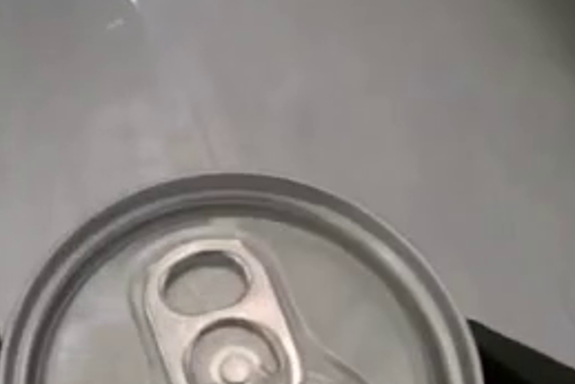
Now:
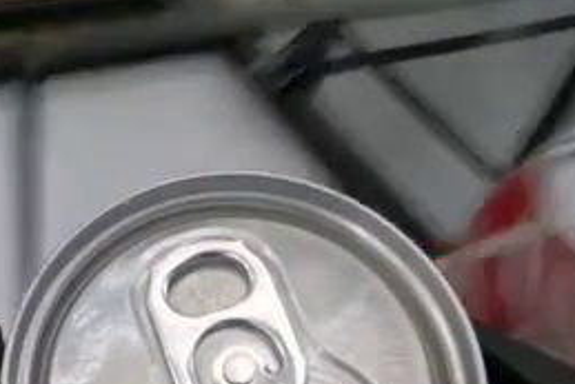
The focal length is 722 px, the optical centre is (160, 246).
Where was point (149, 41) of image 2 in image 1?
out of view
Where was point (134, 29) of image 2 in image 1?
out of view
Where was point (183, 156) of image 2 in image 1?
out of view
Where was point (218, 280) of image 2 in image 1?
moved
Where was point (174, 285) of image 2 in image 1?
moved
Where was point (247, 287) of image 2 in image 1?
moved
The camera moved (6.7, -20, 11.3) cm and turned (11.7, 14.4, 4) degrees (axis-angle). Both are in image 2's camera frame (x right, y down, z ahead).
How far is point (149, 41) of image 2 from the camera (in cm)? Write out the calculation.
Same point in image 1: out of view, so can't triangulate
Depth by eye: about 45.0 cm
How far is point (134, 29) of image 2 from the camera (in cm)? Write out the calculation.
Same point in image 1: out of view, so can't triangulate
Depth by eye: about 45.3 cm
